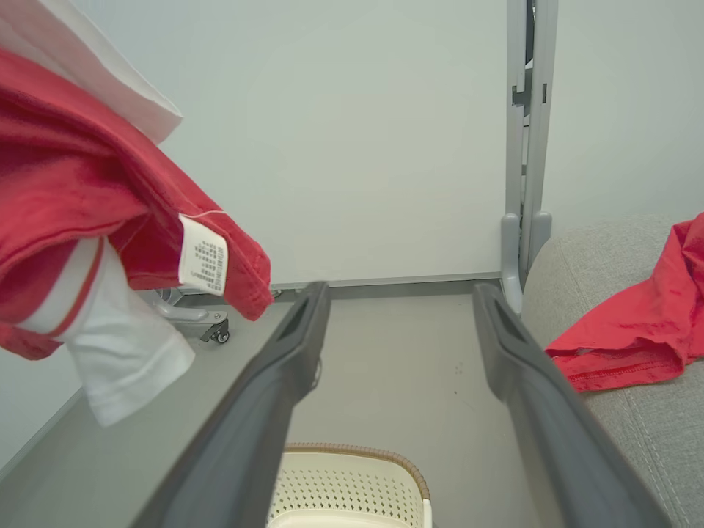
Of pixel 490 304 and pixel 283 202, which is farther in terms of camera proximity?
pixel 283 202

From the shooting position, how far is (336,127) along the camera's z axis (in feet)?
2.644

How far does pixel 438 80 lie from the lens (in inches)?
28.10

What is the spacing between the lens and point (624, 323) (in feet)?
1.011

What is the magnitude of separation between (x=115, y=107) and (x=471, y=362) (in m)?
0.770

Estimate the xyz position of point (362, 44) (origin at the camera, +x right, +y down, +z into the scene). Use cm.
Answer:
(2.3, -42.2, 71.3)

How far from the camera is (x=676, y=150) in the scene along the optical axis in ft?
2.157

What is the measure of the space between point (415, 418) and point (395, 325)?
289 mm

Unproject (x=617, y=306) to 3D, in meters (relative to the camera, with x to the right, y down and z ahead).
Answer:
(0.273, 0.042, 0.335)

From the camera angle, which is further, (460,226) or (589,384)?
(460,226)

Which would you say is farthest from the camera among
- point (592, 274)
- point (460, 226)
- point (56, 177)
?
point (460, 226)

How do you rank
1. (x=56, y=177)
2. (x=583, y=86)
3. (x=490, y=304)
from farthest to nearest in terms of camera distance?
(x=583, y=86), (x=56, y=177), (x=490, y=304)

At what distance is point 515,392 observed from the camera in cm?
7.3

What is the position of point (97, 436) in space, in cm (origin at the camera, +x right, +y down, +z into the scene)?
(-58.3, 39.5, 82.8)

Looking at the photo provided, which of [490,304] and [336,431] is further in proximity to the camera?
[336,431]

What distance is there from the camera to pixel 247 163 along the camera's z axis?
2.950 feet

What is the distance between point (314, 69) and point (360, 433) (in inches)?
28.96

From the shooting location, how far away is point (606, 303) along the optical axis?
0.348m

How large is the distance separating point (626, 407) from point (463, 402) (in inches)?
17.61

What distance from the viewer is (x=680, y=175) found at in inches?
26.67

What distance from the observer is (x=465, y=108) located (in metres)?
0.727

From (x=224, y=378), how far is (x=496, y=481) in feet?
2.190

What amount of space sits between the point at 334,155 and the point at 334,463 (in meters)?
0.632
